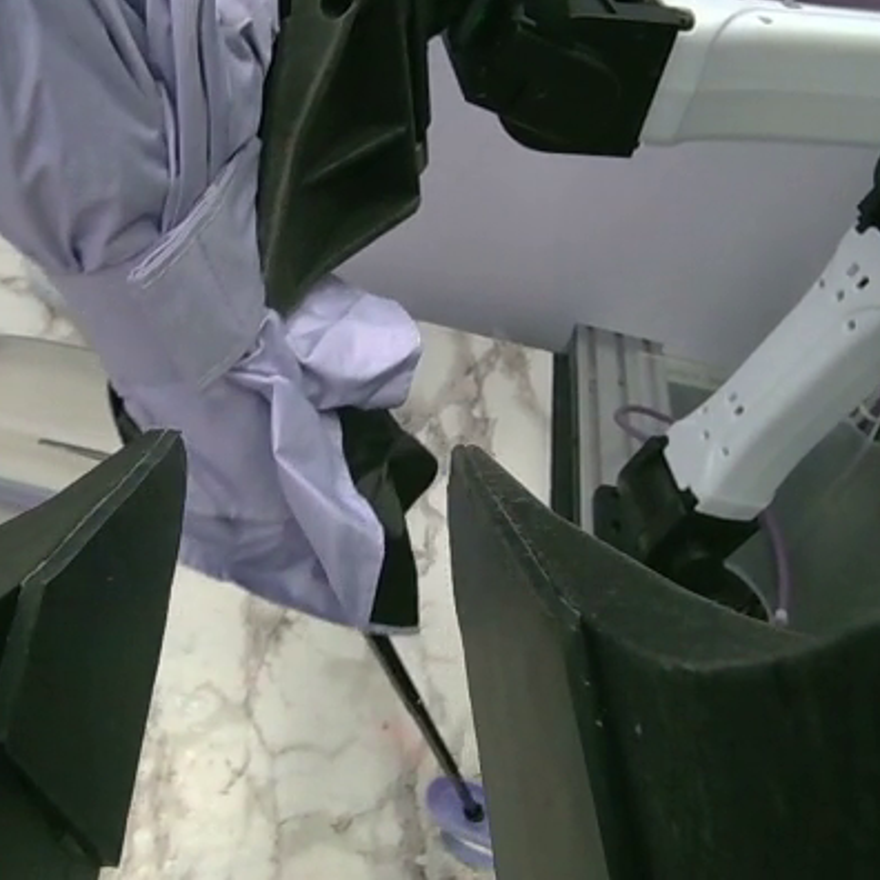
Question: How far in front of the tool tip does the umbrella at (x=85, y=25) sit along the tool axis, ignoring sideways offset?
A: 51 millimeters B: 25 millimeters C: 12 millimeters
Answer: A

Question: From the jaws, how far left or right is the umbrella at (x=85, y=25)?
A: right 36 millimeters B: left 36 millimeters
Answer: B

